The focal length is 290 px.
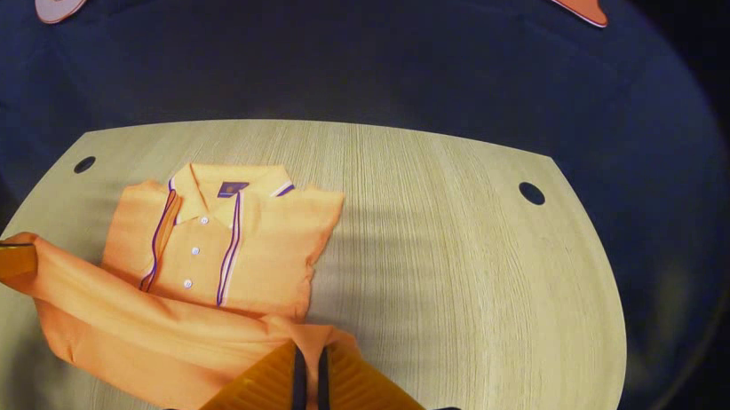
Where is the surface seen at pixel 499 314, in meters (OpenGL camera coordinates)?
(0.156, -0.130, -0.269)

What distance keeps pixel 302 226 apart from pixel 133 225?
220 mm

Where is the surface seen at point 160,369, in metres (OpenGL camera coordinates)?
(-0.153, -0.147, -0.142)

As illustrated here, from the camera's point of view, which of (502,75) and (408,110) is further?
(408,110)

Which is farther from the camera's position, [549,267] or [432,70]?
[432,70]

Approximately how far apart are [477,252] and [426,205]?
0.097 meters

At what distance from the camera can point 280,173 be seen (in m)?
0.363

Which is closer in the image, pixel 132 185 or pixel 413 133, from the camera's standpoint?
pixel 132 185

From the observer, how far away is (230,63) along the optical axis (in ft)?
1.213

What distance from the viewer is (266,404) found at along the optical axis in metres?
0.074

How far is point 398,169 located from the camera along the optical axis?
424 millimetres

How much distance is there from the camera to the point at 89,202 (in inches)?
11.17

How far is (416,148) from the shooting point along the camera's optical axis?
18.70 inches

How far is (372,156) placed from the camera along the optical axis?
0.440 meters

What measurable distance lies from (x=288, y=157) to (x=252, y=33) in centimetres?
23.2

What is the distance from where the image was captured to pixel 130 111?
0.414m

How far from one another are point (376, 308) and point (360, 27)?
40.3 cm

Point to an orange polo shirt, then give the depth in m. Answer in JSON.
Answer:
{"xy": [219, 256], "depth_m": 0.263}
